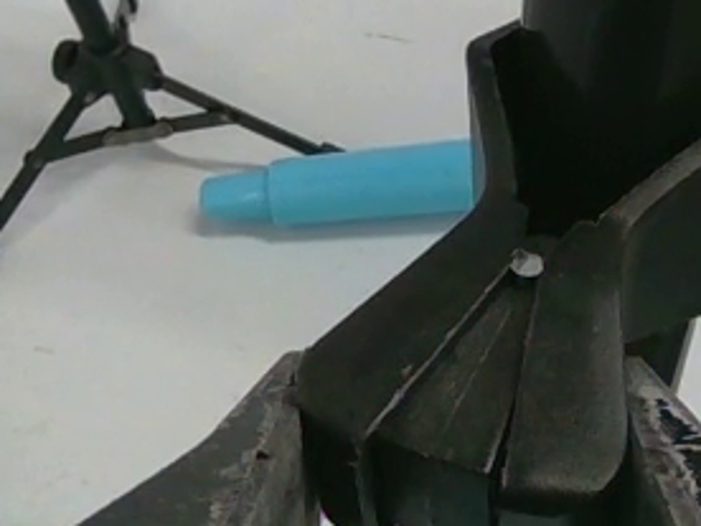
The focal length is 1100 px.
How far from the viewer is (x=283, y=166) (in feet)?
1.71

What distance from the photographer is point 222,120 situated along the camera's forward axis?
542 mm

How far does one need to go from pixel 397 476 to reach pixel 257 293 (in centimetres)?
40.2

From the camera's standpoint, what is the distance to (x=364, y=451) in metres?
0.12

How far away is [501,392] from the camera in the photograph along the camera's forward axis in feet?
0.39

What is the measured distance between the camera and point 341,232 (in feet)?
1.73

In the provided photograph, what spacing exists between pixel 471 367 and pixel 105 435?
39.1 cm

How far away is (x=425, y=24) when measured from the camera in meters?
0.60

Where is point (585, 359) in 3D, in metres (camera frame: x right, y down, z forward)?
(0.026, 0.011, 0.118)

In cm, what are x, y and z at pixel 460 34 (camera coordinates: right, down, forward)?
(6.1, -12.4, 58.8)

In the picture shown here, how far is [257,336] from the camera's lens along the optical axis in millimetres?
504

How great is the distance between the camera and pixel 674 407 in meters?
0.12

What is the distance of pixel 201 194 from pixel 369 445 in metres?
0.42

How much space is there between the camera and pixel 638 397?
4.78 inches

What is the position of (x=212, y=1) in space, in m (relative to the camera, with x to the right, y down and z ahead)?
(-0.077, -0.149, 0.635)
